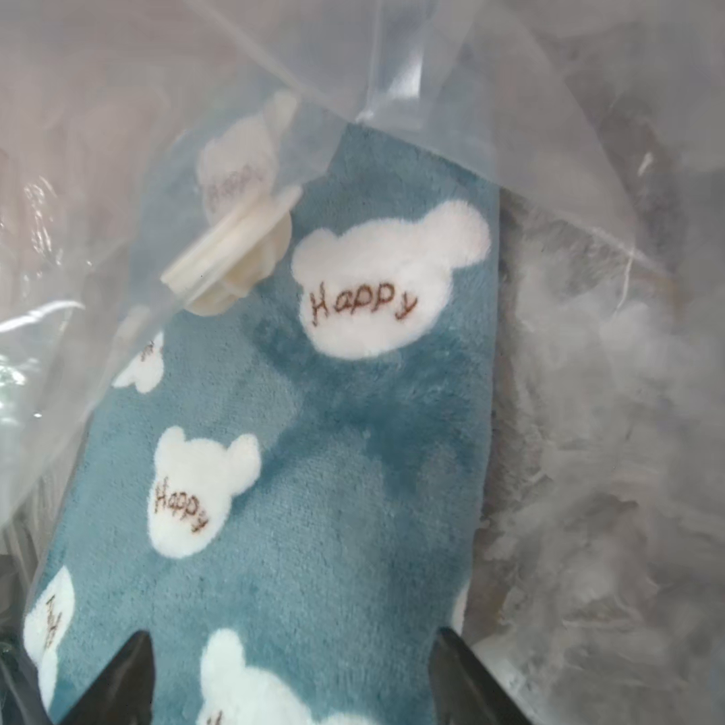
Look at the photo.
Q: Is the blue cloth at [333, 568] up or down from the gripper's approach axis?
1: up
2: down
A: 2: down
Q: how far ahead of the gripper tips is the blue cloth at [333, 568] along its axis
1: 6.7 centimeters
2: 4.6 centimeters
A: 2: 4.6 centimeters
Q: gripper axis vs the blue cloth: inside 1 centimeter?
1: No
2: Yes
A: 1: No
